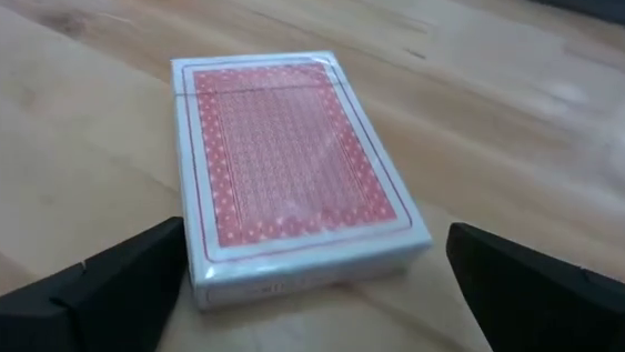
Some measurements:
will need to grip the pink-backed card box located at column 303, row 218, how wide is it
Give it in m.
I'd say 0.056m.
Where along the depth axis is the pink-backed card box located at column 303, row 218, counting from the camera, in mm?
It's roughly 86mm from the lens.
